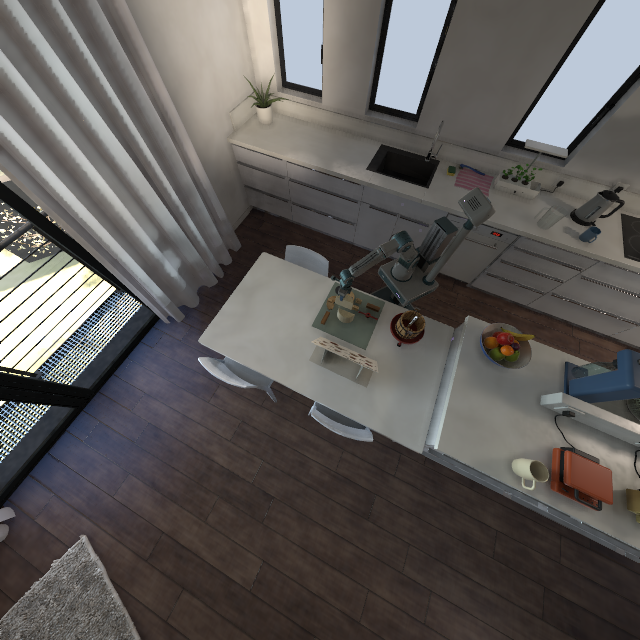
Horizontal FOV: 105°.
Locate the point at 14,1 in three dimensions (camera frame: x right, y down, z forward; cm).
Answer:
(-126.9, -132.3, 100.2)

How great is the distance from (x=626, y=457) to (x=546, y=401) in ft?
1.484

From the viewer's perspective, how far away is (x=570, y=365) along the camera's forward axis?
1.464 m

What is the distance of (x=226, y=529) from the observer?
6.045 ft

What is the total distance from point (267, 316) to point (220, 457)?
130.2 cm

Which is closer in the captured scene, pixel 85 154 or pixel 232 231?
pixel 85 154

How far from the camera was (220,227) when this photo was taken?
2664 mm

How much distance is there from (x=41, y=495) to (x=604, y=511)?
12.158 feet

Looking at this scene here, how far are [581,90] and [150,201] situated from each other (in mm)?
3228

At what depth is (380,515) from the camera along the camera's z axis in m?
1.890

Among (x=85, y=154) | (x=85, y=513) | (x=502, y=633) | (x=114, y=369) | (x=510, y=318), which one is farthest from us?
(x=510, y=318)

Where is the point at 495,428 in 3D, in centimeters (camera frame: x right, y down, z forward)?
(96.6, 59.7, 132.8)

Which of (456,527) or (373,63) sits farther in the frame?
(373,63)

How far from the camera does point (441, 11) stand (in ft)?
5.593

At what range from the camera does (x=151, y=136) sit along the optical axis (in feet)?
5.598

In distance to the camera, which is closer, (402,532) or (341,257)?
(402,532)

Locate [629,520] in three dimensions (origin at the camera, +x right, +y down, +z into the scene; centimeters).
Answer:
(149.1, 96.6, 116.3)

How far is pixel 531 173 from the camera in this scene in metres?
2.008

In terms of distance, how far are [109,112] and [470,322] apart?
2.582 meters

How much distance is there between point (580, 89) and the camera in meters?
1.722

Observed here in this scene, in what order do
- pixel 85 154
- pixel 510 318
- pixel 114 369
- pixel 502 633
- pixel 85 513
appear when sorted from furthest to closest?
pixel 510 318 → pixel 114 369 → pixel 85 513 → pixel 502 633 → pixel 85 154

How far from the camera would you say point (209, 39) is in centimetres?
191.6

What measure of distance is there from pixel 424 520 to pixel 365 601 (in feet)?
2.195
